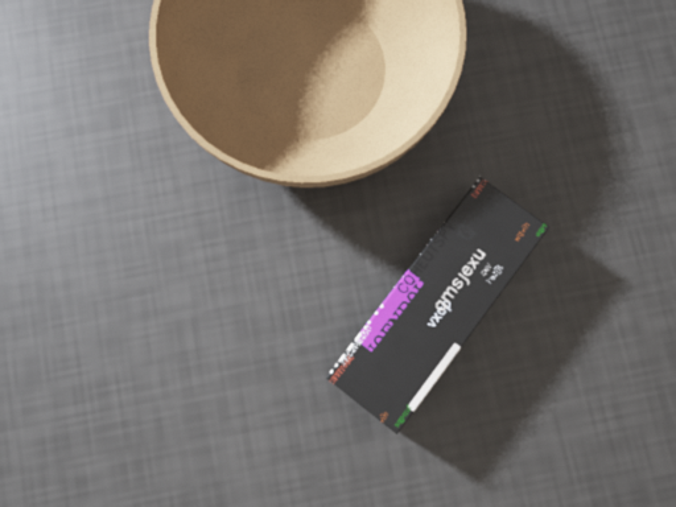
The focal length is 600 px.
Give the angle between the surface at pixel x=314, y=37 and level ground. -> 0°
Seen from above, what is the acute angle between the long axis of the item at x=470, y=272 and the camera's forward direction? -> 38°
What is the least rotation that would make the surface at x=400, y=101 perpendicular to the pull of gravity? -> 32°
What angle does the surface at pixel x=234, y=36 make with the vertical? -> 63°
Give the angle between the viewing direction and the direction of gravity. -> 9°
